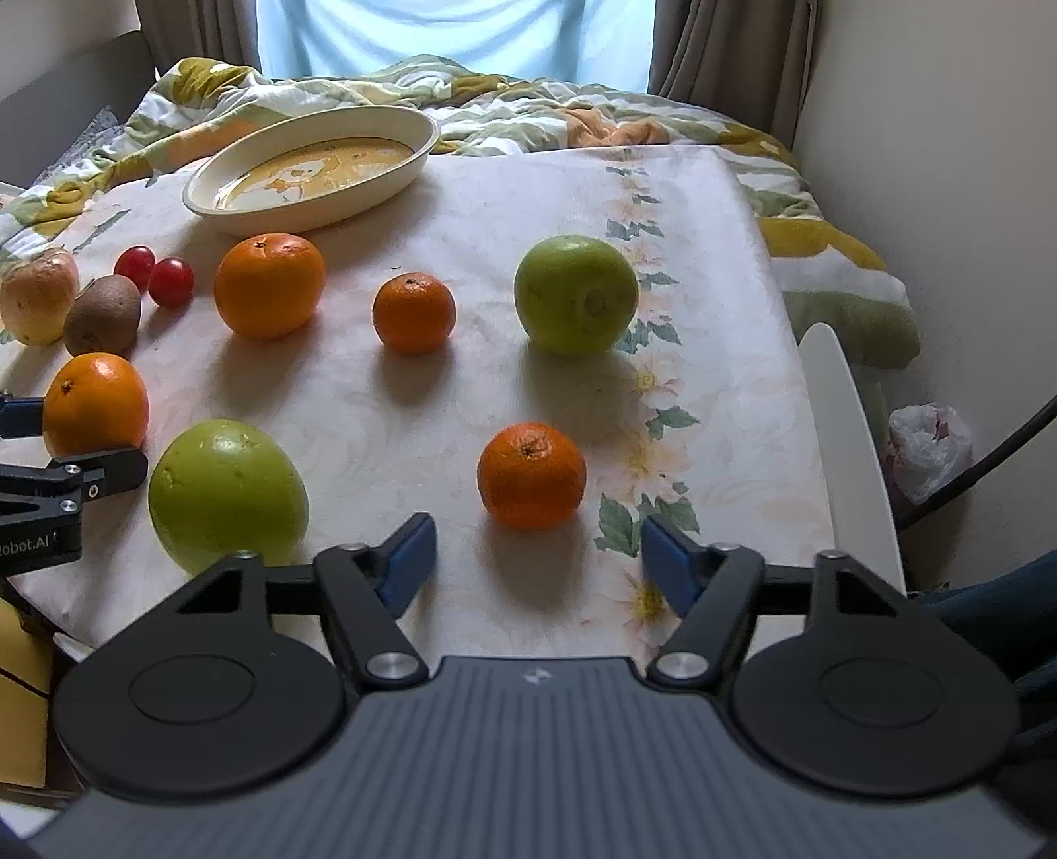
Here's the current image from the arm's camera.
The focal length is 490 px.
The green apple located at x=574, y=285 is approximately 5.1 centimetres in width.
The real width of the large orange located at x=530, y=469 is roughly 3.5 centimetres.
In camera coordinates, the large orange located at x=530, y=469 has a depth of 14.9 centimetres.
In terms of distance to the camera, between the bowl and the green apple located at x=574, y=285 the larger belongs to the bowl.
